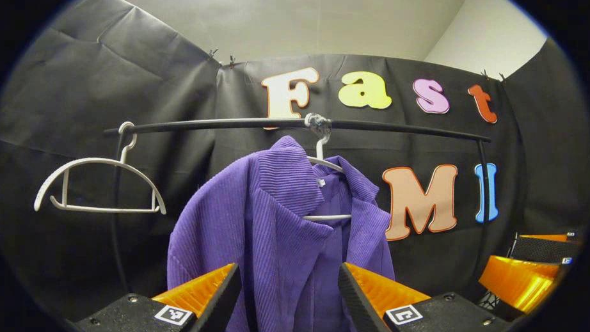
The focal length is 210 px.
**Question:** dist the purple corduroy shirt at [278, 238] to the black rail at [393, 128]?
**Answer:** 287 mm.

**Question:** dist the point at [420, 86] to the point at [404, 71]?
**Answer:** 117 mm.

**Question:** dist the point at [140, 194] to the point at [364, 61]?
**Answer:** 1114 mm.

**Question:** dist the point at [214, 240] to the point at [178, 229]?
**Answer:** 33 mm.

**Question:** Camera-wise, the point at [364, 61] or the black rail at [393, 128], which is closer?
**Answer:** The black rail at [393, 128].

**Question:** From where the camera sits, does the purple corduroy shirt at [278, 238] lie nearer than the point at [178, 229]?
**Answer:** Nope.

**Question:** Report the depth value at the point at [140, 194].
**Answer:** 468 mm.

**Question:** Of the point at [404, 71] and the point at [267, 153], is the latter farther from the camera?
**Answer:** Nope.

